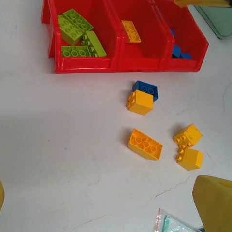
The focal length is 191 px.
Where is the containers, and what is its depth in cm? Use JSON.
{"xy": [135, 64], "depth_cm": 38.6}
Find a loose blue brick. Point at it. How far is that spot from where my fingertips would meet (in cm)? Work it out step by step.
Where the fingertips would meet: at (97, 186), depth: about 9.4 cm
Loose blue brick: at (145, 90), depth: about 39.0 cm
Ahead = object depth - fingertip depth = 39.0 - 9.4 = 29.6 cm
Right of the fingertips: about 10.4 cm
Down from the fingertips: about -8.8 cm
Distance = sqrt(ahead^2 + right^2 + down^2) = sqrt(29.6^2 + 10.4^2 + (-8.8)^2) = 32.6 cm
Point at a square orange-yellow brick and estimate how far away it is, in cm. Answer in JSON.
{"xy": [140, 101], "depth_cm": 36.0}
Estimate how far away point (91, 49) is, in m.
0.377
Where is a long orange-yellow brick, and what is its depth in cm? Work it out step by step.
Position in the image: (145, 143)
Edge pixels: (129, 137), (160, 155)
Apparent span = sqrt((160 - 129)^2 + (155 - 137)^2) = 36 px
True span: about 6.5 cm
Distance from the camera = focal length * true span / apparent span = 191 * 6.5 / 36 = 34.5 cm
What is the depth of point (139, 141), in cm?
33.5
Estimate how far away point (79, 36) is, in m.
0.387
